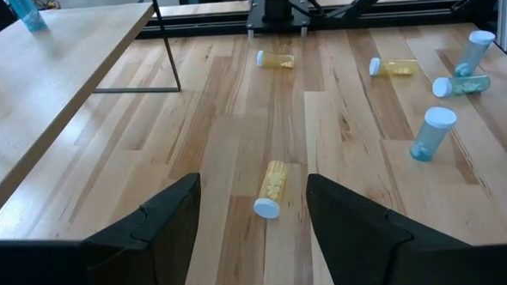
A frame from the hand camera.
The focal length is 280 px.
Up or down, and how much, to bring the fingers in line with the yellow bottle seen at 267,203 in the wrist camera picture (inches)? down 3.9
Given the gripper's current pointing direction, how far ahead of the fingertips is the blue bottle seen at 441,118 (inches)? 6.8
Left or right: where is the yellow bottle seen at 267,203 relative to the jaws? right
